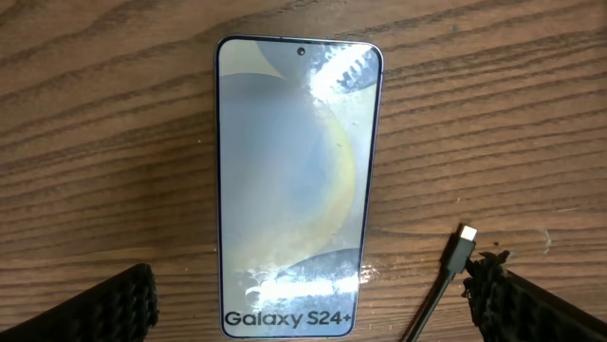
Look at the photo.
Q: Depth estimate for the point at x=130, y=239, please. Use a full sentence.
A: The camera is separated from the point at x=130, y=239 by 6.3 in.
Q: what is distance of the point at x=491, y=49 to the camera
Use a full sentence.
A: From the viewpoint of this photo, the point at x=491, y=49 is 6.0 in away.
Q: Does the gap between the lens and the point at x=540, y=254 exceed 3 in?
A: Yep
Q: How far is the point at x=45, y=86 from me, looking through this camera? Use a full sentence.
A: The estimated depth of the point at x=45, y=86 from the camera is 5.4 in.
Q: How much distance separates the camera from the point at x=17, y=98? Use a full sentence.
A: Along the camera's viewing axis, the point at x=17, y=98 is 5.5 in out.
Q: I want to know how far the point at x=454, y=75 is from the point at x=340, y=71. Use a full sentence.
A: The vector from the point at x=454, y=75 to the point at x=340, y=71 has a length of 2.4 in.
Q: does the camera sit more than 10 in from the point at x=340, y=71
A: Nope
